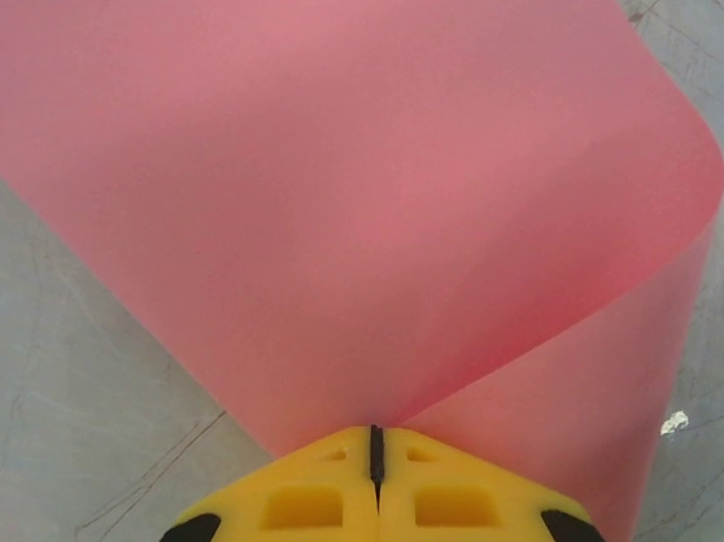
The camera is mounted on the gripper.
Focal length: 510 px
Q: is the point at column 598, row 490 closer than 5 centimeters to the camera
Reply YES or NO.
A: NO.
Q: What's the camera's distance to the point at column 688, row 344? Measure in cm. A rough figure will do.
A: Roughly 11 centimeters.
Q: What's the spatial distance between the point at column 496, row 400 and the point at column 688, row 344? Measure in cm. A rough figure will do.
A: About 5 centimeters, straight-line.
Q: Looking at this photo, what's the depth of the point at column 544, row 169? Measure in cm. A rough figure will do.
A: 9 centimeters from the camera.
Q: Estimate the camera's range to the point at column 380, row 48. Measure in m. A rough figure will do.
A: 0.08 meters or so.
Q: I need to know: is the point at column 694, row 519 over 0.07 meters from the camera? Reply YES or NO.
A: YES.
